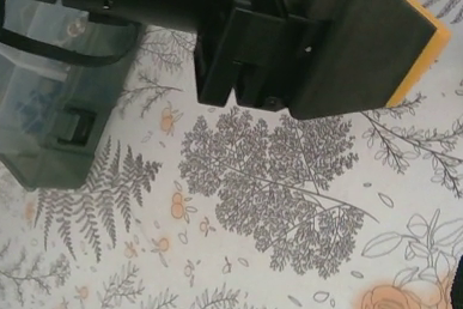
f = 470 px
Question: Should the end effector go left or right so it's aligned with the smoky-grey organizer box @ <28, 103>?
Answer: left

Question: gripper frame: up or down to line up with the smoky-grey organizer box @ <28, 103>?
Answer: down

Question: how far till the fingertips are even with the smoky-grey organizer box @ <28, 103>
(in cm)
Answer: 26.9

